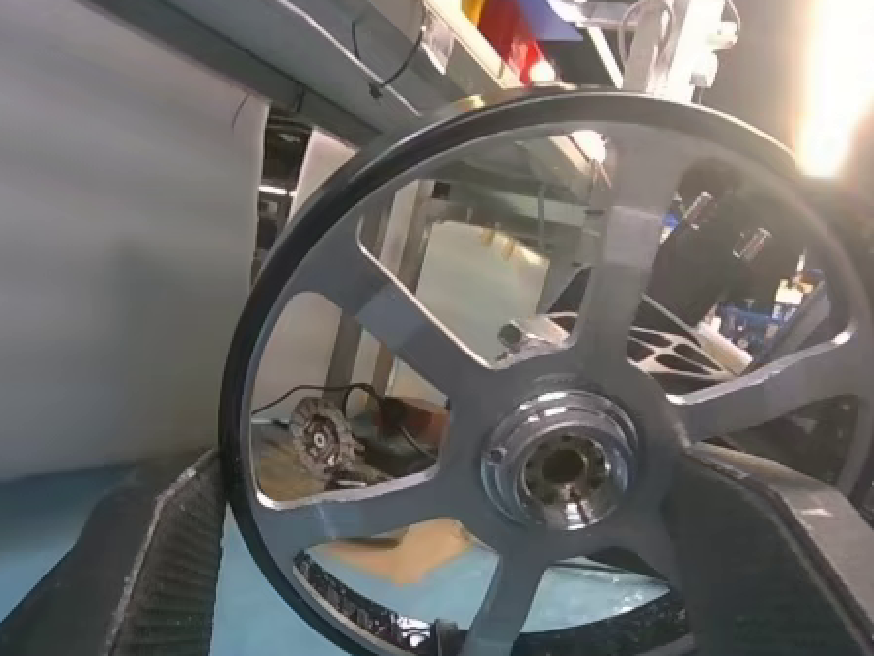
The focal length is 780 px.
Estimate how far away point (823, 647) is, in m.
0.065
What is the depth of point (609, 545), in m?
0.106
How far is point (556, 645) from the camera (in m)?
0.118
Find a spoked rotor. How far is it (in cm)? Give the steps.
Pixel: (562, 442)
Edges: (310, 621), (778, 148)
Apparent size = √((778 - 310)² + (621 - 148)²) = 665 px
True size ≈ 8.3 cm
Depth = focal length · true size / apparent size = 780 · 8.3 / 665 = 9.7 cm
